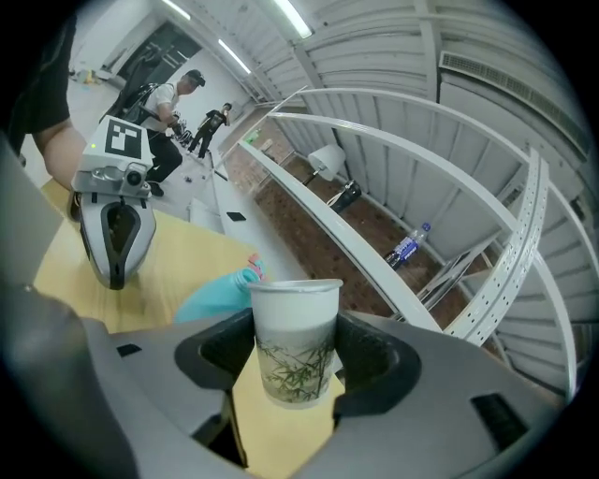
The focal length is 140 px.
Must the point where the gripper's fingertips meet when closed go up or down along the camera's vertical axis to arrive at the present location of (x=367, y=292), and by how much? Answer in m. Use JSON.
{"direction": "down", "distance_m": 0.293}

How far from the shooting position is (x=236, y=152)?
9.650 ft

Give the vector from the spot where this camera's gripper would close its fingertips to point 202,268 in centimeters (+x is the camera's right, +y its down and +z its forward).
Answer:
(-18.7, 0.4, 15.1)

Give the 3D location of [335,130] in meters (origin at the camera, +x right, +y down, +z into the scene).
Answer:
(0.223, -0.634, 0.679)

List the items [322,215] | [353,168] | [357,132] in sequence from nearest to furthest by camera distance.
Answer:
[322,215]
[357,132]
[353,168]

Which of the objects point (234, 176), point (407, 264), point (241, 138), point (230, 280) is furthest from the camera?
point (234, 176)

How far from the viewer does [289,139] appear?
4.670 ft

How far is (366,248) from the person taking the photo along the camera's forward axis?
361 millimetres

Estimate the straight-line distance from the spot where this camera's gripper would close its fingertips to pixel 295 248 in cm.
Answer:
115.3

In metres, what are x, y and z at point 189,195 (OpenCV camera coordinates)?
(-1.379, -0.587, 1.523)

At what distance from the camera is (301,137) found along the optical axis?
1121 mm

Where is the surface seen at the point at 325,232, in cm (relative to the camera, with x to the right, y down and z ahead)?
(23.9, -6.8, 117.1)

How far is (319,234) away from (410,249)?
0.82 m

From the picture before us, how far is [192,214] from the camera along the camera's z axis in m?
1.16

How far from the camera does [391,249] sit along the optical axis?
0.87m

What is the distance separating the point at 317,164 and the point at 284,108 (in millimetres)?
3198

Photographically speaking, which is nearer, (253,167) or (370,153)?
(370,153)

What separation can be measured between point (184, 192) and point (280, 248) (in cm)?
152.3

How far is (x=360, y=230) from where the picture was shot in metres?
1.02

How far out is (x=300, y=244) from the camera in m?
1.25

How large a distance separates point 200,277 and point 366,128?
31.13 inches

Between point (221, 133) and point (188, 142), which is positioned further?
point (221, 133)

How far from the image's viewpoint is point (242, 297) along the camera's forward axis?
0.406ft

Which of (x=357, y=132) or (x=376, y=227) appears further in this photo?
(x=376, y=227)

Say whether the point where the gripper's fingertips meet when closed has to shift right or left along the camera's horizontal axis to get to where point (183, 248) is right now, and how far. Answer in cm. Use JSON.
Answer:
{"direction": "left", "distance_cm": 22.8}

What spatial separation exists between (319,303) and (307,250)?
113.4 cm

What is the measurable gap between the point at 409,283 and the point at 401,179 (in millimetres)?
633
